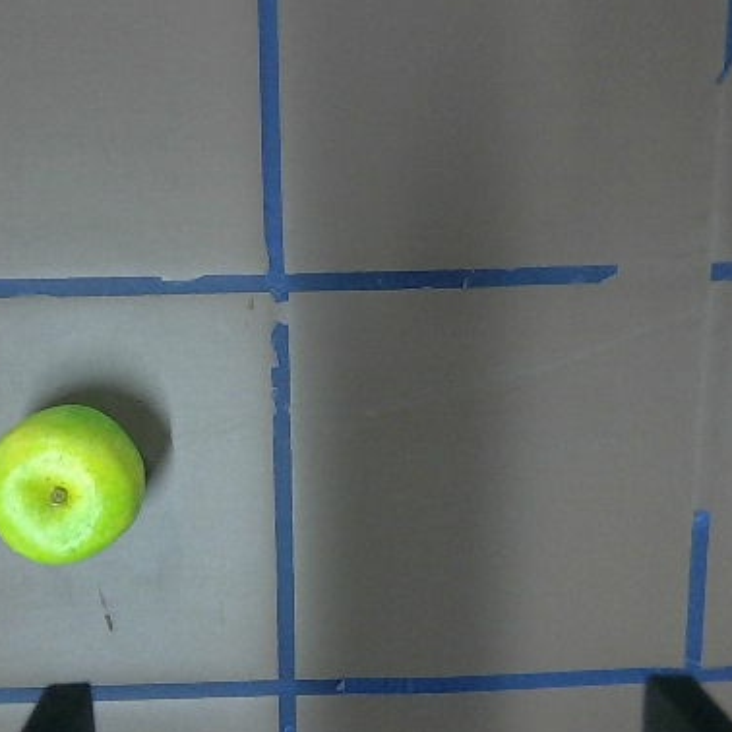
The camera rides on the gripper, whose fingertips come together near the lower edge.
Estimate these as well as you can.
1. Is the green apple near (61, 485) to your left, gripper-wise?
Yes
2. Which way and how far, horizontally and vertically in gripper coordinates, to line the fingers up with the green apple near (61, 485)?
Left by 5.1 inches; down by 1.1 inches
